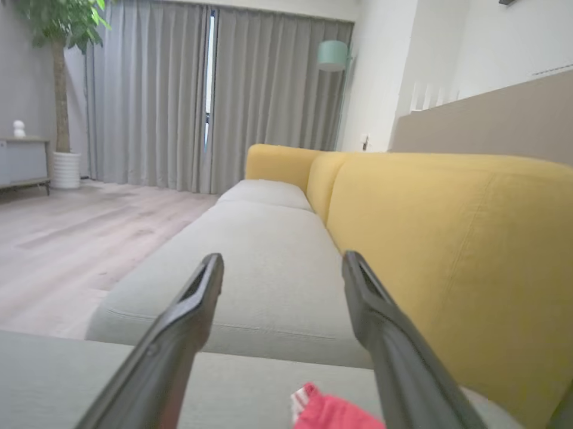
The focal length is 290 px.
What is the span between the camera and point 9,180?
214.1cm

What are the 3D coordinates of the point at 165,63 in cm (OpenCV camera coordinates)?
(-136.1, -169.1, 336.4)

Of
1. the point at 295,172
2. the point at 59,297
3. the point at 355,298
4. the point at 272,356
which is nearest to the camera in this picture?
the point at 355,298

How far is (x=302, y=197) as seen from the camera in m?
1.989

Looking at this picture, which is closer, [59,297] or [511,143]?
[511,143]

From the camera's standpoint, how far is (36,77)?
8.679 feet

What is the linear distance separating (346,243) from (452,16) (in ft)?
4.537

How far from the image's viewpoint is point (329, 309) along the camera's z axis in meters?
0.562

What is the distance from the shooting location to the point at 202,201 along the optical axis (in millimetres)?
3143

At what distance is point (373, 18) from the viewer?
97.33 inches

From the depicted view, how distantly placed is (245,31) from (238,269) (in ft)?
11.256

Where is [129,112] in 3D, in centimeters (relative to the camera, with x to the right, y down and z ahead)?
(-183.6, -118.6, 345.8)

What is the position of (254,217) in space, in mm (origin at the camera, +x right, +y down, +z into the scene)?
(-125, 11, 1142)

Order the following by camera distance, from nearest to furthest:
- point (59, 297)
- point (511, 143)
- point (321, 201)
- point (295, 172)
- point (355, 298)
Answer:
point (355, 298), point (511, 143), point (59, 297), point (321, 201), point (295, 172)

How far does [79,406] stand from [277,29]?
3775mm

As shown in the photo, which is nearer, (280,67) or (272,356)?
(272,356)

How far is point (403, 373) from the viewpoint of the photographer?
6.2 centimetres

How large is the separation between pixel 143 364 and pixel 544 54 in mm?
1450

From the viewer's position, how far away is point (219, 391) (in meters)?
0.305

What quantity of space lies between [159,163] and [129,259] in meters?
2.390

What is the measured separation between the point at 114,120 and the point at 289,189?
257.1 centimetres

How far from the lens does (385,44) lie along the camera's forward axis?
203.4 cm

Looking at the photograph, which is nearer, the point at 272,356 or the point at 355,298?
the point at 355,298
